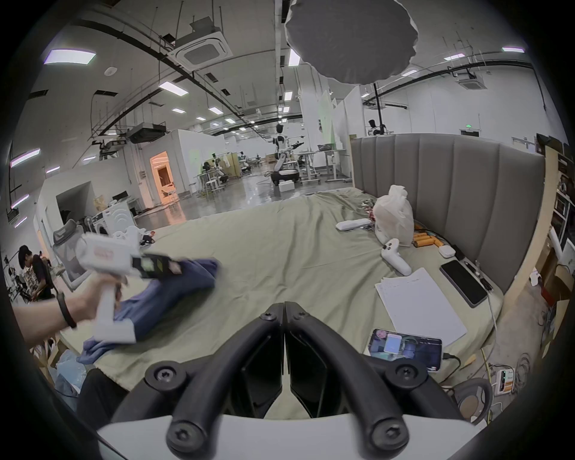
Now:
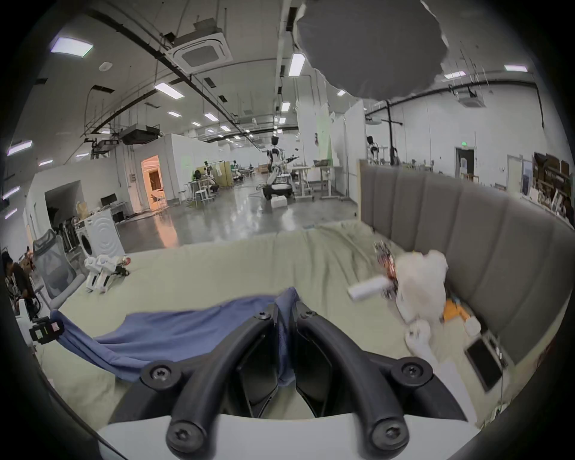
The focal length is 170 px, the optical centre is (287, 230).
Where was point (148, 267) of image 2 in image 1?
[174, 234]
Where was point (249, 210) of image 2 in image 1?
[258, 196]
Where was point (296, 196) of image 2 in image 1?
[302, 180]
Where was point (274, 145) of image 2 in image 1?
[279, 132]
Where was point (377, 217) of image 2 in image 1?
[366, 182]
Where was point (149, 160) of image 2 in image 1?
[158, 157]
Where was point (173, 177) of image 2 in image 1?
[182, 170]
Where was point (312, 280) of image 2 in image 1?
[309, 223]
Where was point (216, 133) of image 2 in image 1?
[221, 126]
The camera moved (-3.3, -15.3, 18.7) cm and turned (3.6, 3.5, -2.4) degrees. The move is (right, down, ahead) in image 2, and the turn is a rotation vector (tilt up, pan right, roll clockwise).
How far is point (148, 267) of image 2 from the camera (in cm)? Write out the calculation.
Match in image 1: (174, 234)
Lens distortion: too large to triangulate
Estimated depth ≈ 73.1 cm
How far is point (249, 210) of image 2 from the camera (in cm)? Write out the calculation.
Match in image 1: (258, 196)
Lens distortion: small
Without the rotation = (258, 196) rotated by (-3.6, -3.5, 2.4) degrees = (249, 205)
Parallax in y = 205 − 210 = -5 px, too small to triangulate
Estimated depth ≈ 349.1 cm
